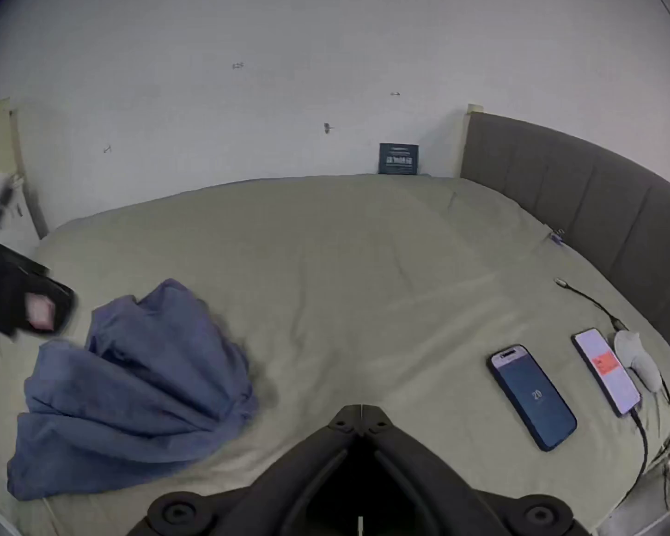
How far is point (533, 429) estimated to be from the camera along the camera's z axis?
0.661 ft

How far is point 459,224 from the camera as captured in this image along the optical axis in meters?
0.586

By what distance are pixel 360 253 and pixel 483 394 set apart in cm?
32.3

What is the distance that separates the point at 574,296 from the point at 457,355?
321 mm

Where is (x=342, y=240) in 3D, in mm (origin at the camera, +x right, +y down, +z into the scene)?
(15, -56, 533)

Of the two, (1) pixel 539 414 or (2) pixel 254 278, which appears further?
(2) pixel 254 278

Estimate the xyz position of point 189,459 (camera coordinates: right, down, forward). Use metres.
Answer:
(-0.155, 0.187, 0.193)

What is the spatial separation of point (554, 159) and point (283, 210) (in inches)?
30.03

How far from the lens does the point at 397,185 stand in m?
0.866

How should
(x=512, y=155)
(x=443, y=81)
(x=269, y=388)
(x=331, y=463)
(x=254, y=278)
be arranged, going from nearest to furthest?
1. (x=331, y=463)
2. (x=269, y=388)
3. (x=254, y=278)
4. (x=512, y=155)
5. (x=443, y=81)

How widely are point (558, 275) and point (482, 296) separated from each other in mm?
226

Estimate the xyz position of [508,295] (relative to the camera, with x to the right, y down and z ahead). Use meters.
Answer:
(0.296, 0.042, 0.383)

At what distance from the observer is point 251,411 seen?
24.6 cm

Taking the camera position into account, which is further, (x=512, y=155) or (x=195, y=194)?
(x=195, y=194)

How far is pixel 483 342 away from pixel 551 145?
636mm

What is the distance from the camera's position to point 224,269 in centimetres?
46.0

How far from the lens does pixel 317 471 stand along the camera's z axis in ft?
0.195

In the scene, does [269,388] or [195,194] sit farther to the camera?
[195,194]

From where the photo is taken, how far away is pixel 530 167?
610 millimetres

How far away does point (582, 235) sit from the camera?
1.461 ft

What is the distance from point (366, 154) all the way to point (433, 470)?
44.40 inches

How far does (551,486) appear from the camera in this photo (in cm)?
14.3

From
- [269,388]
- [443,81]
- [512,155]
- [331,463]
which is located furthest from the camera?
[443,81]
